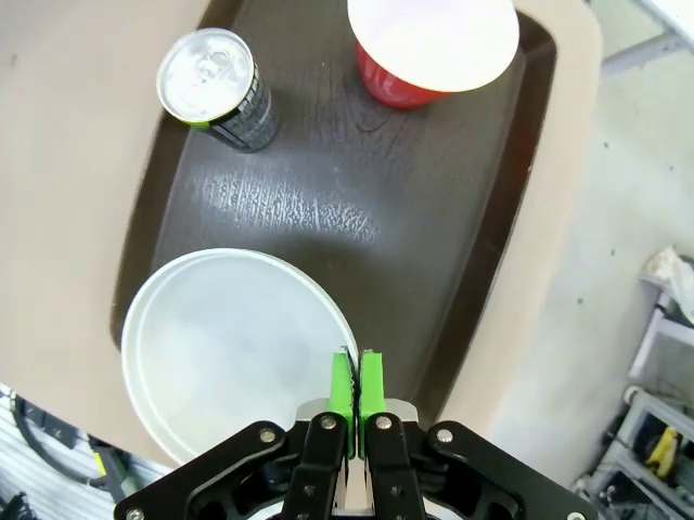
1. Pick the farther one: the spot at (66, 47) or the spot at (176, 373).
the spot at (66, 47)
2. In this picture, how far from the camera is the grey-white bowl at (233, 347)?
about 8 inches
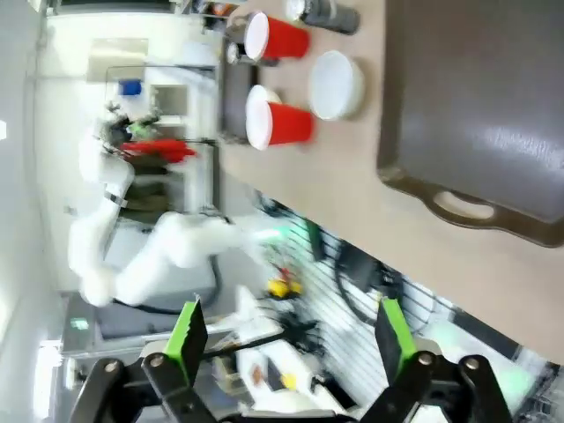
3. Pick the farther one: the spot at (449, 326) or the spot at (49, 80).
the spot at (49, 80)
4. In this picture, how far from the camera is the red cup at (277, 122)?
about 22 inches
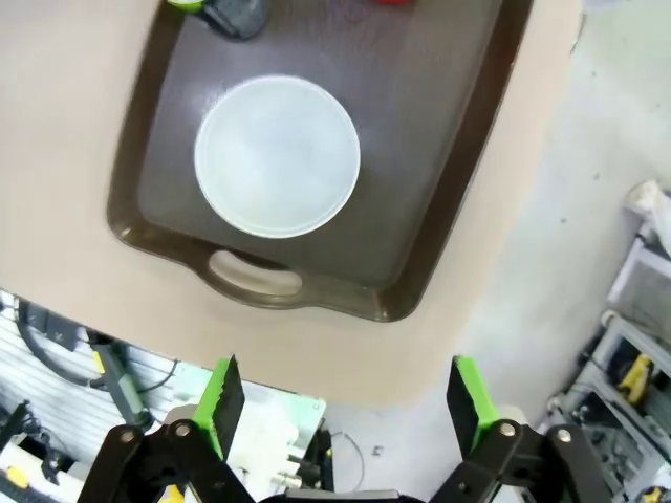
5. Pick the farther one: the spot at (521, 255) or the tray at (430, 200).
the spot at (521, 255)
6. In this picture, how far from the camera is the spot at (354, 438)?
about 61 inches
